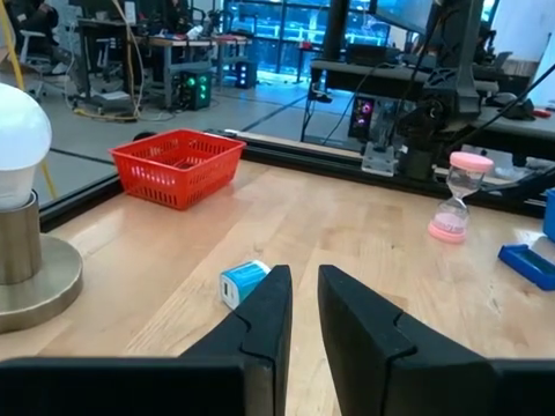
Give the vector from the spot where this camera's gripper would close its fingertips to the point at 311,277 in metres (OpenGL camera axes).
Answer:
(0.024, -0.044, -0.235)

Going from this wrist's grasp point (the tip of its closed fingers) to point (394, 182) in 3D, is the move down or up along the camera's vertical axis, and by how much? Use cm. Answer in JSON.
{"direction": "up", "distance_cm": 6.0}

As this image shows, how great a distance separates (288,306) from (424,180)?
554 millimetres

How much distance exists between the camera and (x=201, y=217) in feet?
1.405

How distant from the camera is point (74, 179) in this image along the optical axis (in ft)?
8.030

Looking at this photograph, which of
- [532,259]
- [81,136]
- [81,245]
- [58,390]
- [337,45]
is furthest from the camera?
[81,136]

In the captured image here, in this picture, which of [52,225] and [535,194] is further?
[535,194]

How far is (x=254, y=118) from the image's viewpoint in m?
4.007

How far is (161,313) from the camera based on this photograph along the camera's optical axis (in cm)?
27.9

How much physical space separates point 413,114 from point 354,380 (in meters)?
0.547

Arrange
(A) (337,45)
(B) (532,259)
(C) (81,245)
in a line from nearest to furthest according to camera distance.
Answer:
1. (C) (81,245)
2. (B) (532,259)
3. (A) (337,45)

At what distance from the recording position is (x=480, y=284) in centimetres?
36.7

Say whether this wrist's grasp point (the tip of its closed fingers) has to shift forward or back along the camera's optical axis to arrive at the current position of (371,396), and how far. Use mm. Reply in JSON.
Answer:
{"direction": "back", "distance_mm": 44}

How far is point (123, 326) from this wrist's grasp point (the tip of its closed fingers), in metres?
0.204

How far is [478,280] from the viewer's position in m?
0.373

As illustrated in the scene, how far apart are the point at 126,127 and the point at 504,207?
11.983ft

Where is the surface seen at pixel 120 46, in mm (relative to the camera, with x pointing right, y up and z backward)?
(-1592, 1636, -3746)

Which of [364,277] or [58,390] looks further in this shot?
[364,277]

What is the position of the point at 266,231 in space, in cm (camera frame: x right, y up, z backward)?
(-1.3, -2.6, -41.7)

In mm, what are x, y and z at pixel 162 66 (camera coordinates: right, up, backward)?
(-1228, 1507, -3952)

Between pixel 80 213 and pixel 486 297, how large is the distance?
0.420 m

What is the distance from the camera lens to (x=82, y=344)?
243 mm

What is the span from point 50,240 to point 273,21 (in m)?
4.539

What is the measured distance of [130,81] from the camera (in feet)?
12.352

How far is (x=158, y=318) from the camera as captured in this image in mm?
275

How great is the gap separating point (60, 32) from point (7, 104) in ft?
14.277
